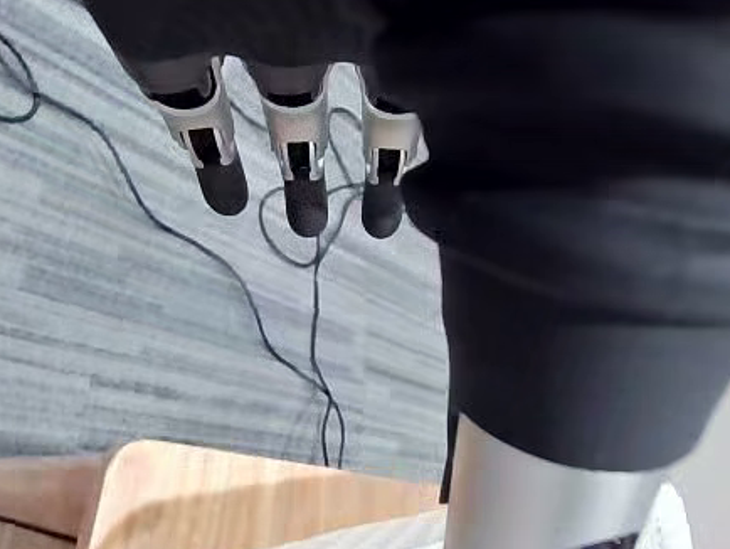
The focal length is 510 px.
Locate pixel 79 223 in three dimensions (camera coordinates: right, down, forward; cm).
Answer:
(-36.5, -6.4, 68.8)

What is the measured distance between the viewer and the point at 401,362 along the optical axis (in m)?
1.068

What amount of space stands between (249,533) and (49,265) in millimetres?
536

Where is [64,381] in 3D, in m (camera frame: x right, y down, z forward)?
(-0.353, 0.128, 0.625)

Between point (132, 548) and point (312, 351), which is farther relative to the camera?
point (312, 351)

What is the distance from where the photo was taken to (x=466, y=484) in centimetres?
7.1

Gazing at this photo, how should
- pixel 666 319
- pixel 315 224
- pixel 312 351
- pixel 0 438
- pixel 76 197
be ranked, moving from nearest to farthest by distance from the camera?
pixel 666 319 → pixel 315 224 → pixel 0 438 → pixel 76 197 → pixel 312 351

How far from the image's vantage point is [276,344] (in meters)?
0.857

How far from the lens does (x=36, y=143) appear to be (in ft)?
2.206

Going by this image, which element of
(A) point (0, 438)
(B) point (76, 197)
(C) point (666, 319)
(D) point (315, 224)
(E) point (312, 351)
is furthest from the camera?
(E) point (312, 351)

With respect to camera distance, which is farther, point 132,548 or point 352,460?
point 352,460

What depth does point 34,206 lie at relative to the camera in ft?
2.146

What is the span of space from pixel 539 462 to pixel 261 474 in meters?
0.229

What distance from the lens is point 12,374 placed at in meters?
0.590

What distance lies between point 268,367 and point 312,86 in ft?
2.456

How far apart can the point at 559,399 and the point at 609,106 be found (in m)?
0.032

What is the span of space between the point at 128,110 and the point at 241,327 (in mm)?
355

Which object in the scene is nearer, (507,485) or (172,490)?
(507,485)

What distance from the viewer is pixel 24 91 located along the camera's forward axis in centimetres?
67.7

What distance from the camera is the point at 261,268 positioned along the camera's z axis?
875 millimetres

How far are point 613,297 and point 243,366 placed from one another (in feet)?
2.612

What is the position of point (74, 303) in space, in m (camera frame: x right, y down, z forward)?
(-0.357, 0.038, 0.657)

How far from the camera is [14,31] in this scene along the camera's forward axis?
68.7 cm
